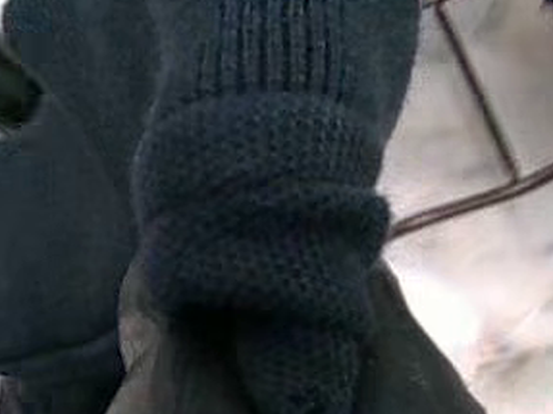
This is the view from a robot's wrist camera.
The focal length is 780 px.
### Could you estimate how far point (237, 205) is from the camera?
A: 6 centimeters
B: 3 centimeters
A: 6 centimeters

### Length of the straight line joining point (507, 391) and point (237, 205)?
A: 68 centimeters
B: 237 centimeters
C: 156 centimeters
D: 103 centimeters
D: 103 centimeters

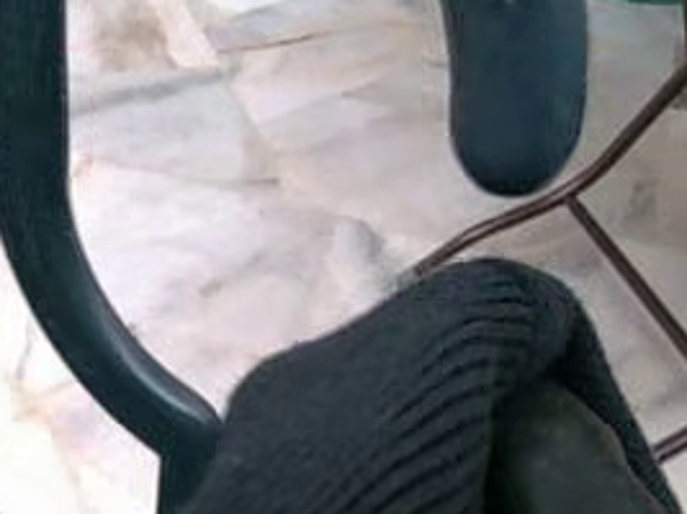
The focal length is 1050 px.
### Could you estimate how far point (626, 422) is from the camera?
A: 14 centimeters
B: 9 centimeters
B: 9 centimeters

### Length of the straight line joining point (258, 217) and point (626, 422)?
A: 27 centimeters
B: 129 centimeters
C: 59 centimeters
B: 129 centimeters

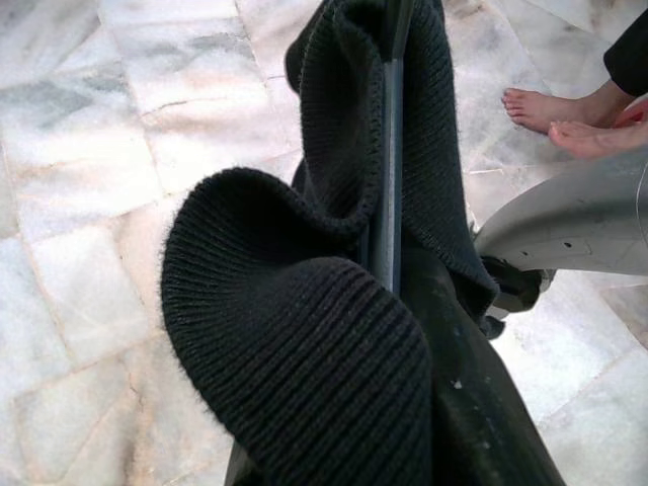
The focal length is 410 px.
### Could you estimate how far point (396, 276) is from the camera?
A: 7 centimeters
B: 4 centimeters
A: 7 centimeters

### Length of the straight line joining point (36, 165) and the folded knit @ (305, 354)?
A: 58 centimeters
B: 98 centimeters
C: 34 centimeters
B: 98 centimeters

